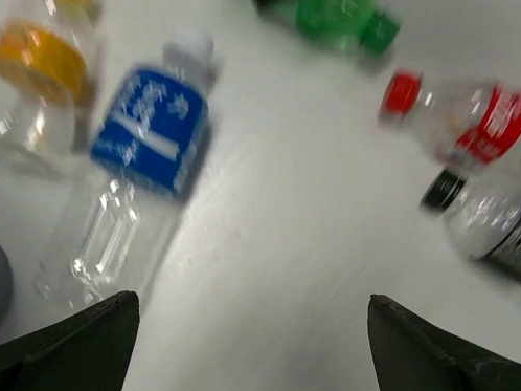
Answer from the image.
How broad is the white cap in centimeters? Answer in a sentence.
The estimated width of the white cap is 2.8 centimeters.
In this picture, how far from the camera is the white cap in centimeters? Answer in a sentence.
From where the picture was taken, the white cap is about 29.0 centimeters away.
